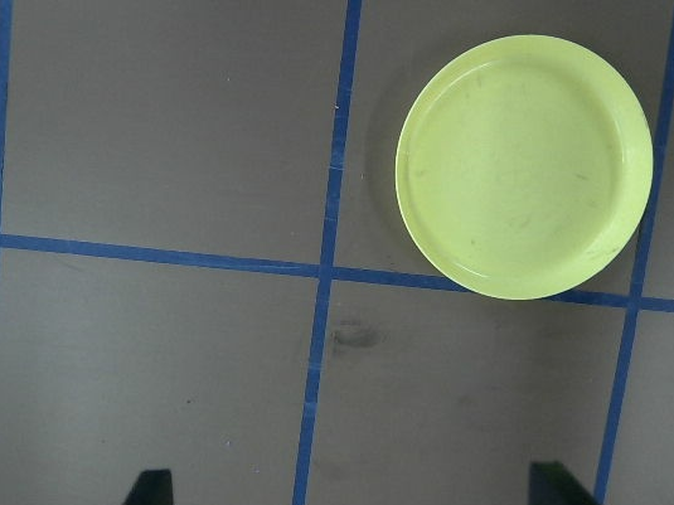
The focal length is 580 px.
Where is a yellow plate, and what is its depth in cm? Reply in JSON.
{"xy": [524, 158], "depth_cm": 42.6}
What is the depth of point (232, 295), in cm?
43.5
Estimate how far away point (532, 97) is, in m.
0.420
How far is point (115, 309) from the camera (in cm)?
43.3
